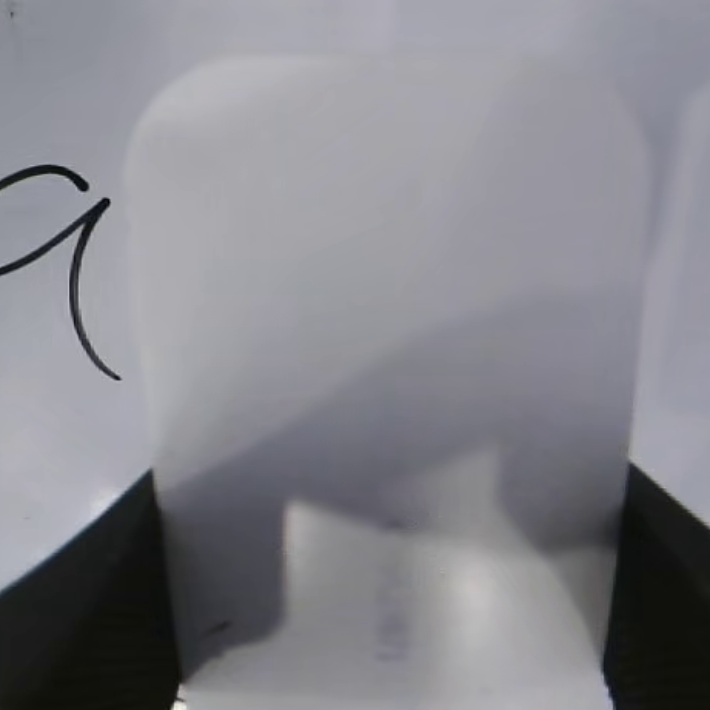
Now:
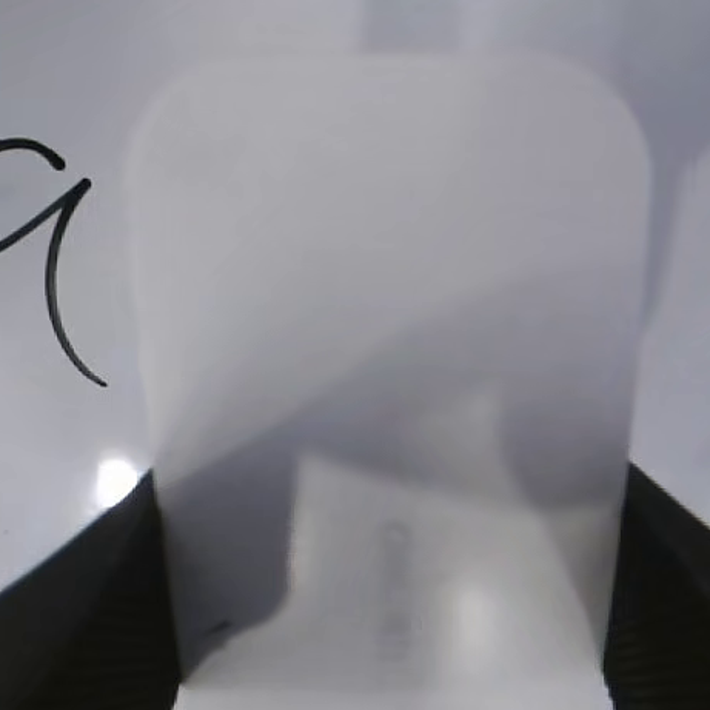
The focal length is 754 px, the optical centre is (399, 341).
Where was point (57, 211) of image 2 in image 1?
[80, 226]
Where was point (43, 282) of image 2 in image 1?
[67, 288]
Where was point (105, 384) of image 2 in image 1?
[119, 378]
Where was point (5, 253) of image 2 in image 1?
[35, 264]
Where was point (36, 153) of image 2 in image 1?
[63, 177]
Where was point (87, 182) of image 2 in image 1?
[106, 201]
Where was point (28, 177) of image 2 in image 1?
[56, 198]
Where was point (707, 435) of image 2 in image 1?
[657, 415]
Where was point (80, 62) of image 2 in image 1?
[101, 99]
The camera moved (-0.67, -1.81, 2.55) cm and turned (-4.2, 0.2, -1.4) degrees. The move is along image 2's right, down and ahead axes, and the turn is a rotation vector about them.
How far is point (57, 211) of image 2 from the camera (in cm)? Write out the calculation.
In image 1: (80, 226)
Lens distortion: small
With the camera's turn undone = (80, 226) rotated by (4.2, -0.2, 1.4) degrees = (76, 161)
Disparity in y = 161 - 211 = -50 px
Pixels from centre = 161 - 341 = -180 px
Depth = (focal length * move down - pixels from centre * move ahead) / disparity = (754 * (-1.81) - (-180) * 2.55) / (-50) = (-1364.74 - (-459)) / (-50) = -905.74 / (-50) = 18.1 cm
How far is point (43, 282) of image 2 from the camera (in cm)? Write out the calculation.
In image 1: (67, 288)
Lens distortion: small
With the camera's turn undone = (67, 288) rotated by (4.2, -0.2, 1.4) degrees = (63, 224)
Disparity in y = 224 - 282 = -58 px
Pixels from centre = 224 - 341 = -117 px
Depth = (focal length * move down - pixels from centre * move ahead) / disparity = (754 * (-1.81) - (-117) * 2.55) / (-58) = (-1364.74 - (-298.35)) / (-58) = -1066.39 / (-58) = 18.4 cm
